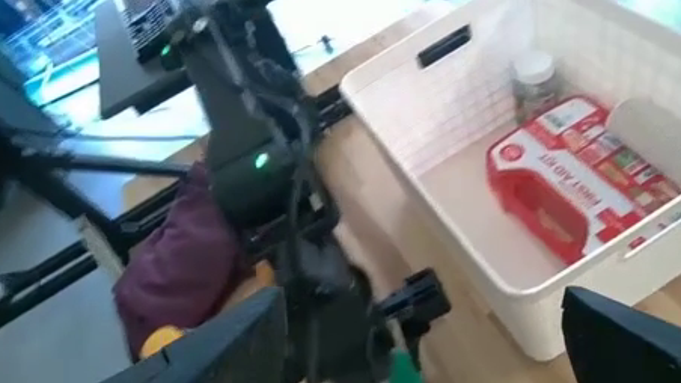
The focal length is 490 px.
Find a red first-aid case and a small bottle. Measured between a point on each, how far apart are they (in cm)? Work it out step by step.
Red first-aid case: at (573, 181), depth ≈ 56.9 cm
Small bottle: at (535, 82), depth ≈ 65.5 cm
Offset in the image plane ≈ 14.1 cm
Depth offset = 65.5 − 56.9 = 8.6 cm
Straight-line distance = √(offset in the image plane² + depth offset²) = √(14.1² + 8.6²) = 16.5 cm
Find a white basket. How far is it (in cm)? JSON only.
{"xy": [434, 112], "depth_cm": 69.1}
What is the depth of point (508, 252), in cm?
63.6
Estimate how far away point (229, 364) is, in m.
0.08
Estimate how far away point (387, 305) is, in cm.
45.8
